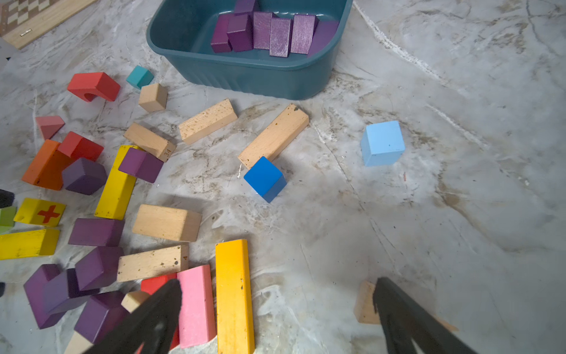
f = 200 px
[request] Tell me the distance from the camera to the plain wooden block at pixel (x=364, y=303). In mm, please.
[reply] 148
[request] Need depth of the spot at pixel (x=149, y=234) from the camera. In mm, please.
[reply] 203
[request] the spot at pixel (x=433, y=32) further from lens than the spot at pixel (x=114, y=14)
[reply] No
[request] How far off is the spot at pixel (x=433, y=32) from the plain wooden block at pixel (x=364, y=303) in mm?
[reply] 300
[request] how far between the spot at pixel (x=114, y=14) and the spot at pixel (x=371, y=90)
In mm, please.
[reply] 526
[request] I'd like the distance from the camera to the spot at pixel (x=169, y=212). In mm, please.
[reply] 205
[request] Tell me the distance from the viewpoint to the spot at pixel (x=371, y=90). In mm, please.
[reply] 237
